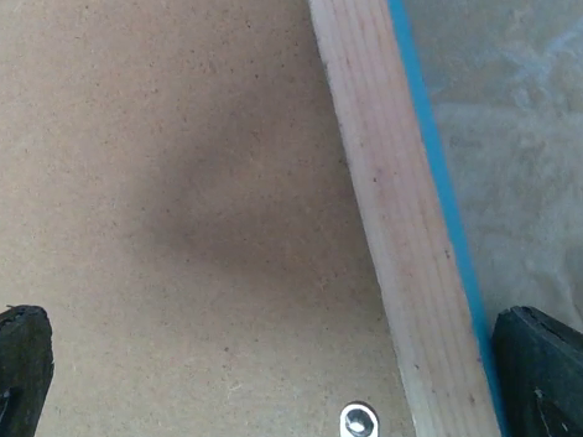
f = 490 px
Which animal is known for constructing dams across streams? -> The beaver is known for constructing dams across streams.
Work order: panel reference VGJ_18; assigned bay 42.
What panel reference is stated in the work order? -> The panel reference is VGJ_18.
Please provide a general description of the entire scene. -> A flat brown panel with a speckled surface fills most of the view, bordered by a pale wooden strip with a blue outer edge. A small shiny metal piece is near the bottom, and a grey, marked surface lies beyond the strip. Dark gripper fingers are visible at the lower left and lower right.
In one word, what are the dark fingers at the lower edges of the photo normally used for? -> Grasping
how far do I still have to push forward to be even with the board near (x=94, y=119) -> roughly 2.5 in
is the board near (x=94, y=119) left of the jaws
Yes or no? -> yes
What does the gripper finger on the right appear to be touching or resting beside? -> The strip's blue edge
